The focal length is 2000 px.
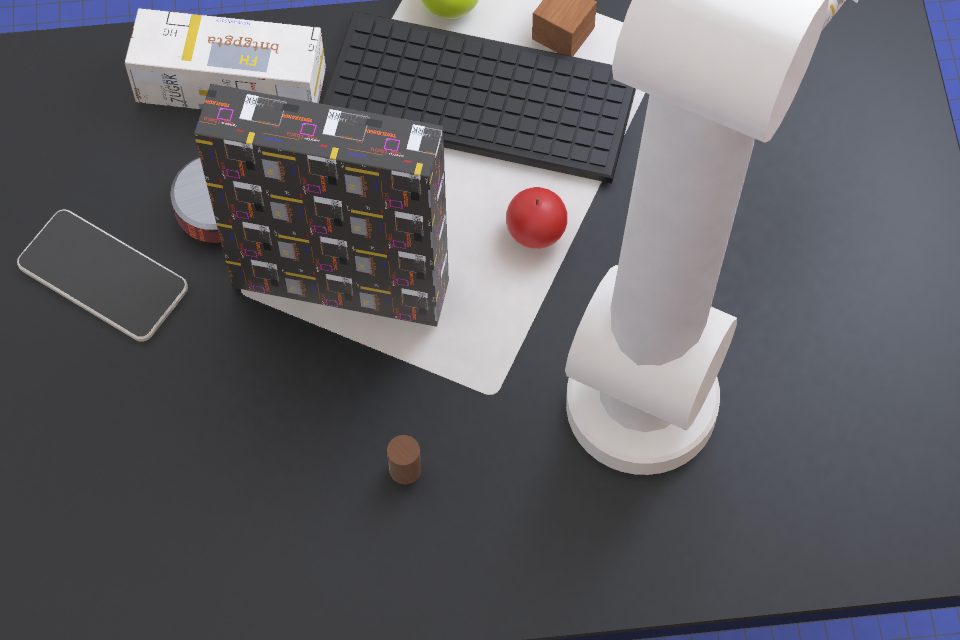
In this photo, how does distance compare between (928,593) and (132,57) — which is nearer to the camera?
(928,593)

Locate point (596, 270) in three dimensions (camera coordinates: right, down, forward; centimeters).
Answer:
(11.2, -4.8, 192.6)

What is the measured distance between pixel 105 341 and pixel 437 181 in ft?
1.303

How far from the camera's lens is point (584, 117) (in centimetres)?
198.3

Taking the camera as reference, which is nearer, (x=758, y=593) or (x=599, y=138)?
(x=758, y=593)

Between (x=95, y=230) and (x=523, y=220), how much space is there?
0.417 m

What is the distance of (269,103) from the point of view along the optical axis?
168.0 centimetres

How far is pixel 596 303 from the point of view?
1709mm

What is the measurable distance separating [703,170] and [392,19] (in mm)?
668

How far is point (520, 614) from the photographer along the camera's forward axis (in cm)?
177.3

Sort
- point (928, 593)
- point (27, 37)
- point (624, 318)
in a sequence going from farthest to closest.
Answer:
point (27, 37)
point (928, 593)
point (624, 318)

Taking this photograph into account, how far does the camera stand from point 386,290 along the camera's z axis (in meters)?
1.852

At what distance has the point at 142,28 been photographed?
196.7cm

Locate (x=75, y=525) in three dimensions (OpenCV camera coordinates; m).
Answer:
(-0.367, 0.187, 1.812)

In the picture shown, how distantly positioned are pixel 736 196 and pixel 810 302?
16.75 inches

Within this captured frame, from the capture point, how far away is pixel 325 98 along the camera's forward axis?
1.997m

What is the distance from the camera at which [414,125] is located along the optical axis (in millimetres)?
1670
